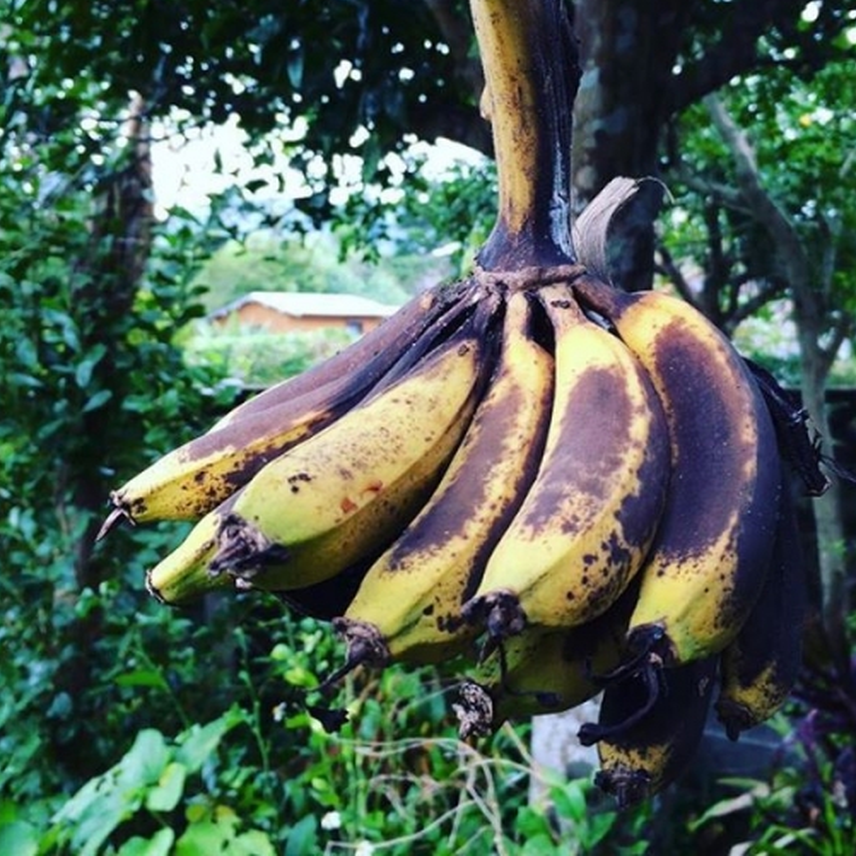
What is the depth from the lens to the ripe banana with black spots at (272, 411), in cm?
61.1
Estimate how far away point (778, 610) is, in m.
0.562
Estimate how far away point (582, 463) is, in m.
0.481
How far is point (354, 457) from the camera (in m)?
0.526
